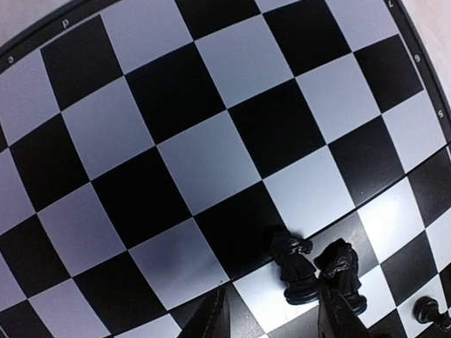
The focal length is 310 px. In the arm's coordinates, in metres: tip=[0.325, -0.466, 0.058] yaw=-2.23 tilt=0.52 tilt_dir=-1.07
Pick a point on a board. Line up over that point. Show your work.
Board: pixel (238, 91)
Spot straight below the gripper: (257, 272)
Gap right in the image ~ -0.005 m
Gap up in the image ~ 0.076 m
Image right, in the arm's axes = (cos(yaw), sin(yaw)) = (cos(-2.23), sin(-2.23)) = (-0.612, -0.790)
Image up, in the arm's axes = (-sin(yaw), cos(yaw)) = (0.790, -0.612)
Move = gap right * image right + gap up * image up = -0.005 * (-0.612, -0.790) + 0.076 * (0.790, -0.612) = (0.063, -0.043) m
Target = tip + move = (0.325, -0.466) + (0.063, -0.043) = (0.388, -0.509) m
Distance to move = sqrt(0.063**2 + (-0.043)**2) = 0.076 m
Lined up to begin with (within 0.02 m)? 0.076 >= 0.02, so no
